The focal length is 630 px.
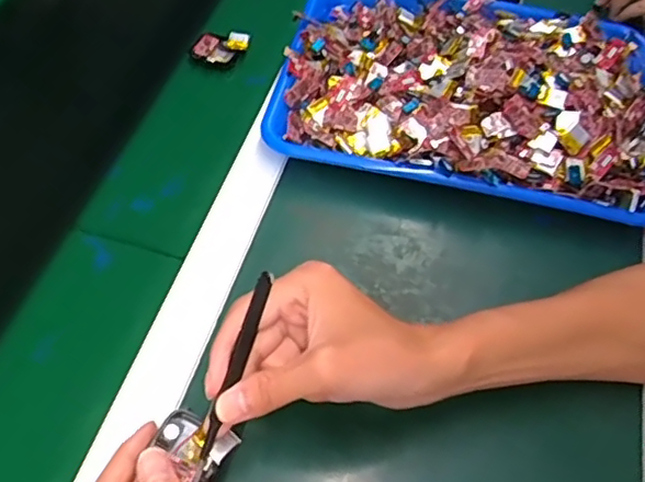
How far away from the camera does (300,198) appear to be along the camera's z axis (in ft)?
1.661

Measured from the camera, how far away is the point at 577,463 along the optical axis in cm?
41.0

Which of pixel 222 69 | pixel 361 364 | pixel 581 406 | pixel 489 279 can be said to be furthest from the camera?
pixel 222 69

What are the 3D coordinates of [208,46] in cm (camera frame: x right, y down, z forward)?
(-10.7, -18.4, 60.0)

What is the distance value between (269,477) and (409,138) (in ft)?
0.907

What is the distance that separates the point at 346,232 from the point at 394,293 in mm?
66

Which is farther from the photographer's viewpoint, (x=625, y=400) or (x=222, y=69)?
(x=222, y=69)

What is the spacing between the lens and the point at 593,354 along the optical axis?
396 mm

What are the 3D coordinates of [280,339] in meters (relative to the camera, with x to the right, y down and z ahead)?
(-0.025, 0.058, 0.374)

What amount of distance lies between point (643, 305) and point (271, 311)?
0.231 meters

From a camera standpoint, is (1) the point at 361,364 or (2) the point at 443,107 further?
(2) the point at 443,107

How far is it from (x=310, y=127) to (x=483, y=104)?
0.141 m

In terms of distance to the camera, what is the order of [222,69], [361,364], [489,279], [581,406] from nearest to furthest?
[361,364], [581,406], [489,279], [222,69]

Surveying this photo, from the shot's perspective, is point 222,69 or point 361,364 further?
point 222,69

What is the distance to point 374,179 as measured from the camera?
505mm

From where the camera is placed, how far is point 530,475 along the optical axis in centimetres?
40.2

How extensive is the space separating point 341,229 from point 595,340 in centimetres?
20.2

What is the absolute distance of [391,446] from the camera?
0.404 meters

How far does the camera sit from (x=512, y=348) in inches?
14.65

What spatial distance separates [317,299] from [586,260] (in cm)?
25.1

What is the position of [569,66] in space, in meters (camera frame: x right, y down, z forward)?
(0.205, -0.145, 0.525)

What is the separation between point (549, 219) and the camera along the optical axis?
1.622ft

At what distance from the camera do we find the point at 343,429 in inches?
16.19
